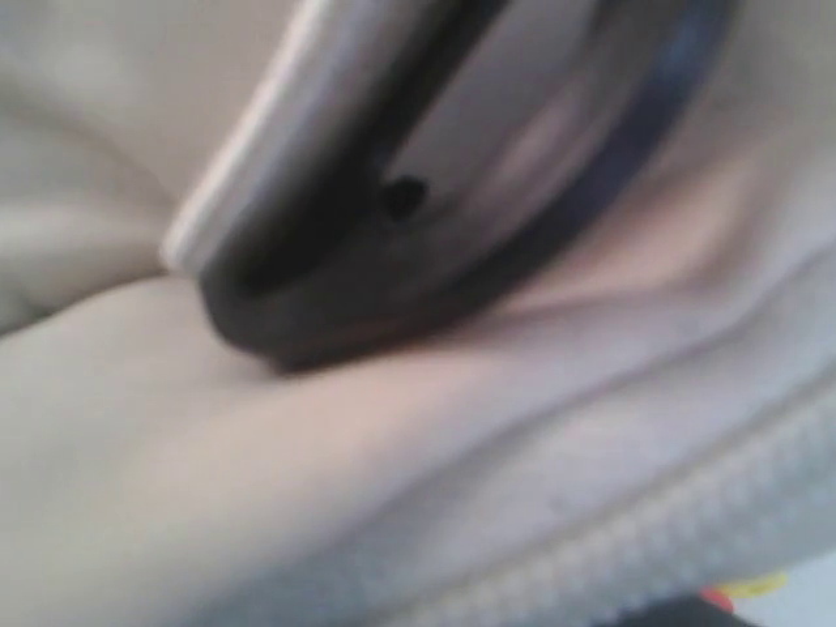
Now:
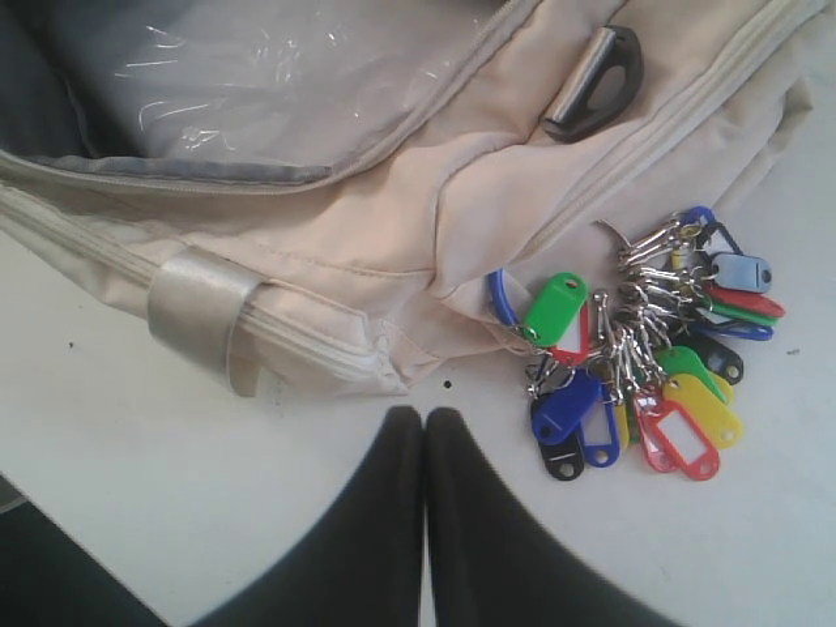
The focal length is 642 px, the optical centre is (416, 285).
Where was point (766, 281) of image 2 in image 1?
out of view
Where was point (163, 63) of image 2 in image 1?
out of view
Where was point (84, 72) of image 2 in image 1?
out of view
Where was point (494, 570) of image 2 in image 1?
on the gripper
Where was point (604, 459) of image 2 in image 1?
out of view
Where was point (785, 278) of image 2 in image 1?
out of view
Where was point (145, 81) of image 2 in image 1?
out of view
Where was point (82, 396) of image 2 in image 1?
out of view
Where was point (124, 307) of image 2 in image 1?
out of view
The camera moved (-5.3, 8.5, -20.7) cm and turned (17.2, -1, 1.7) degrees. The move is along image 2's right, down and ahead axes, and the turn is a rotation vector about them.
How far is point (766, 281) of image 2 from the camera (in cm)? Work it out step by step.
In image 1: out of view, so can't triangulate
Depth ~ 37.3 cm
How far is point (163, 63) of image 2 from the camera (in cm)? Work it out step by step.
In image 1: out of view, so can't triangulate
Depth ~ 39.1 cm
